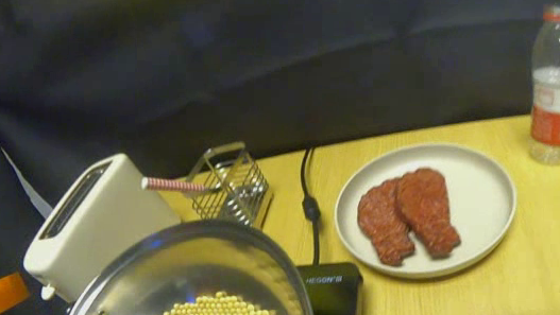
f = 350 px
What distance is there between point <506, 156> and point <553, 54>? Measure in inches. I'd say 7.0 inches.
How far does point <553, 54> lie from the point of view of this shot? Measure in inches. It's roughly 10.4 inches from the lens.
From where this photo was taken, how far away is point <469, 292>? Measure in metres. It's roughly 0.251 metres from the lens.
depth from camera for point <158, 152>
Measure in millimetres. That's 600 millimetres.
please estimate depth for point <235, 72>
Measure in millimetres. Somewhere near 510 millimetres.
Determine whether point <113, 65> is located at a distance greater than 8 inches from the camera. Yes.
